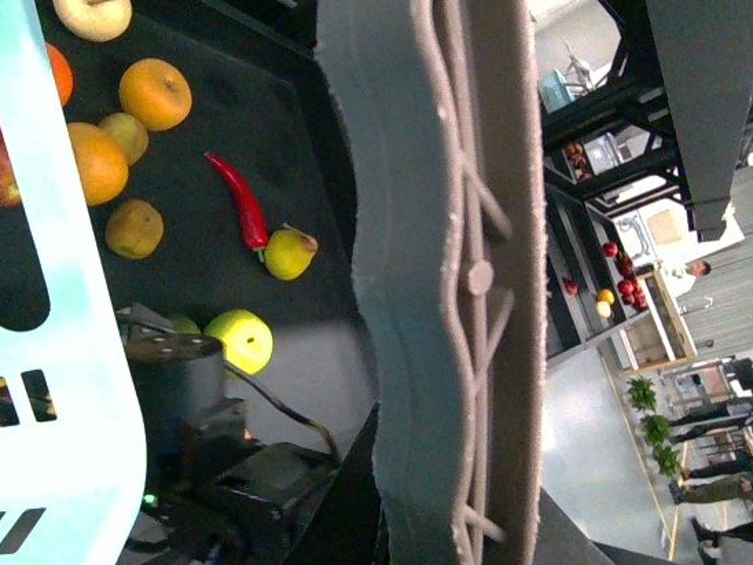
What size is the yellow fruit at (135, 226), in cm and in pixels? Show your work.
True size ≈ 6.1 cm
Endpoints: (122, 254), (148, 202)
Apparent size = √((148 − 122)² + (254 − 202)²) = 58 px
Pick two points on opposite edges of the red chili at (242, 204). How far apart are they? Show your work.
True size ≈ 13.1 cm
Endpoints: (222, 159), (263, 249)
Apparent size = √((263 − 222)² + (249 − 159)²) = 99 px
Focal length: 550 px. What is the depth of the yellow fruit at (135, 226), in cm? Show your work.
Depth = focal length × true size / apparent size = 550 × 6.1 / 58 = 57.8 cm
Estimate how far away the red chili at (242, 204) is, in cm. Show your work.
Depth = focal length × true size / apparent size = 550 × 13.1 / 99 = 72.8 cm
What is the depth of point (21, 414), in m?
0.239
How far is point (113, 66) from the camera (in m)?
0.628
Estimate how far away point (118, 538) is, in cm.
21.7
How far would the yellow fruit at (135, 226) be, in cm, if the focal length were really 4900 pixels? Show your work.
Depth = focal length × true size / apparent size = 4900 × 6.1 / 58 = 515.3 cm
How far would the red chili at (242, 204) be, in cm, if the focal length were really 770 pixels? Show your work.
Depth = focal length × true size / apparent size = 770 × 13.1 / 99 = 101.9 cm
